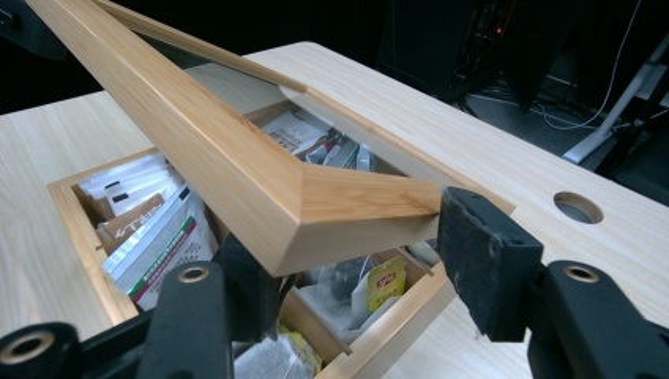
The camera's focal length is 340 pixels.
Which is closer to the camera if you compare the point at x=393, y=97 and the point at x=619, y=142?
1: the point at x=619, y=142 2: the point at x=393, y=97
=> 2: the point at x=393, y=97
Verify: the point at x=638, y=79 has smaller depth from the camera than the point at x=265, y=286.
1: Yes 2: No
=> 2: No
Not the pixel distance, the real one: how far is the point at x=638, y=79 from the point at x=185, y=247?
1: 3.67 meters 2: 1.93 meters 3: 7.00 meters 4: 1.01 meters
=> 2: 1.93 meters
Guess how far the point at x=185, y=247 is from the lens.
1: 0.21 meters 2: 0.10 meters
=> 1: 0.21 meters
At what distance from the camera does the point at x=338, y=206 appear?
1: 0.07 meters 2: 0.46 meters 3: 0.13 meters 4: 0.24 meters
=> 1: 0.07 meters
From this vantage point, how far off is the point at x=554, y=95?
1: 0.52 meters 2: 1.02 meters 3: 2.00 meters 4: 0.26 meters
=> 3: 2.00 meters
